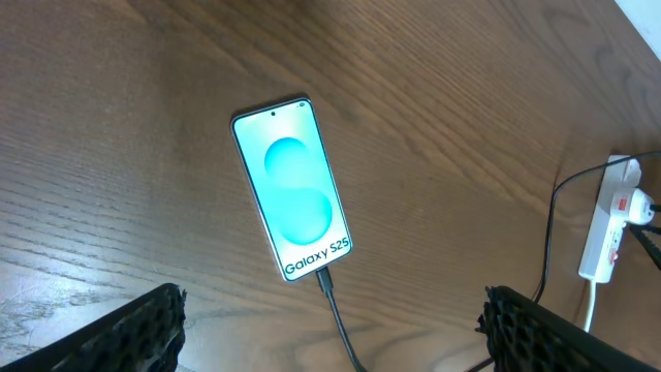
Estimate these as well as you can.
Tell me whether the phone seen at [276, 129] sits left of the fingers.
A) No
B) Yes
B
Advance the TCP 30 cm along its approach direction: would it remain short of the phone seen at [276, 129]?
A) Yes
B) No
B
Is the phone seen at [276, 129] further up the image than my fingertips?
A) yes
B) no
A
